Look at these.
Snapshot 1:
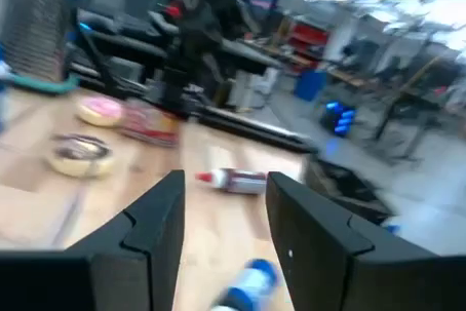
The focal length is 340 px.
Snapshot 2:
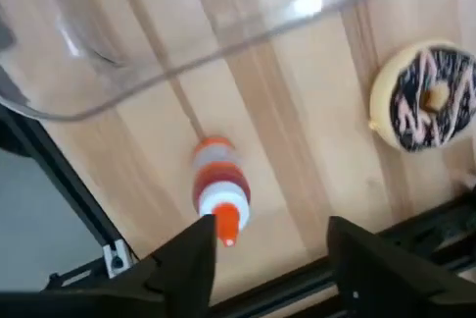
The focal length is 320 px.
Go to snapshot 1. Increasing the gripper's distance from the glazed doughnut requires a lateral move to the right.
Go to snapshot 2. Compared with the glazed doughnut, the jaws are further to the left in the image.
